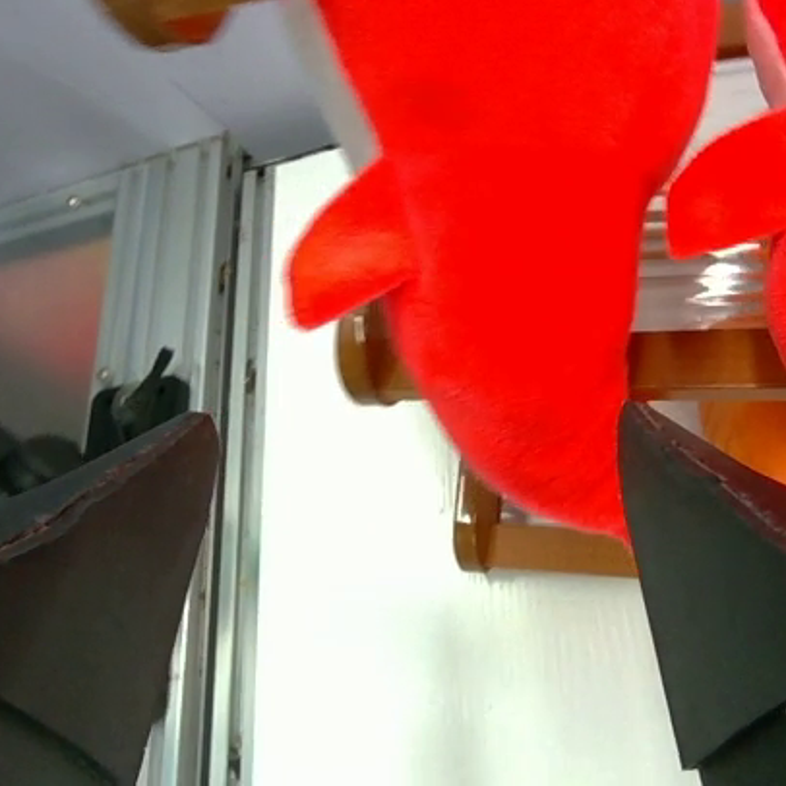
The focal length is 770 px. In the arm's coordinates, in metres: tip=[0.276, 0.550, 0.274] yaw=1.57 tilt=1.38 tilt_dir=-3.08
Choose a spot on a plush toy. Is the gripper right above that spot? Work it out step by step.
Plush toy: at (529, 80)
Going straight down, the gripper lands at: (590, 604)
Gap right in the image ≈ 0.028 m (measured in the arm's xy plane; from this camera angle, the point appears left of the landing spot)
Gap up in the image ≈ 0.085 m
Image right, in the arm's axes = (cos(yaw), sin(yaw)) = (cos(1.57), sin(1.57)) = (0.001, 1.000)
Image up, in the arm's axes = (-sin(yaw), cos(yaw)) = (-1.000, 0.001)
Move = gap right × image right + gap up × image up = 0.028 × (0.001, 1.000) + 0.085 × (-1.000, 0.001) = (-0.085, 0.028) m
Target = tip + move = (0.276, 0.550) + (-0.085, 0.028) = (0.191, 0.578) m
Length of the move = √((-0.085)² + 0.028²) = 0.089 m
Lined up (within 0.02 m)? 0.089 ≥ 0.02, so no
